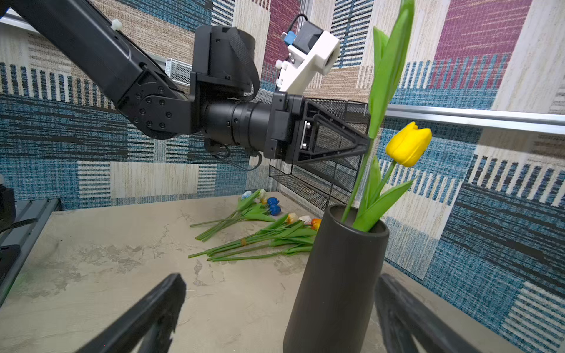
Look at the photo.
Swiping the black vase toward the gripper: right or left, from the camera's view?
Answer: Left
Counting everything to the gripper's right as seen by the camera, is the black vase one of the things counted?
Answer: Yes
